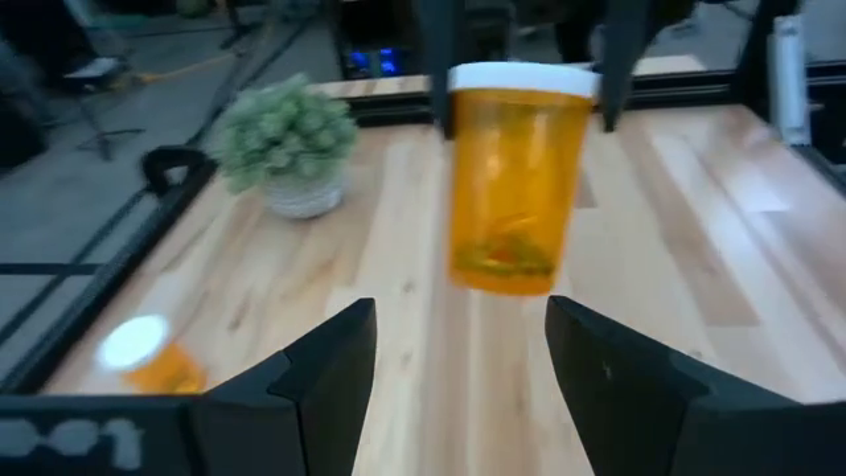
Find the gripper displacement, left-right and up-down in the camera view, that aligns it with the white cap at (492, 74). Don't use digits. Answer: right by one centimetre, then up by six centimetres
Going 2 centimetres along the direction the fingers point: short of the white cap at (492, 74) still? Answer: yes
